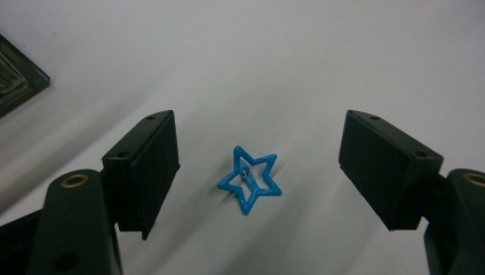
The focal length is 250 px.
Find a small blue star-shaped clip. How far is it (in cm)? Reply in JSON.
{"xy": [241, 171], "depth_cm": 12.7}
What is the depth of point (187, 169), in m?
0.128
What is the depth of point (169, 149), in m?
0.095
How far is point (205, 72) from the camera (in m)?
0.156
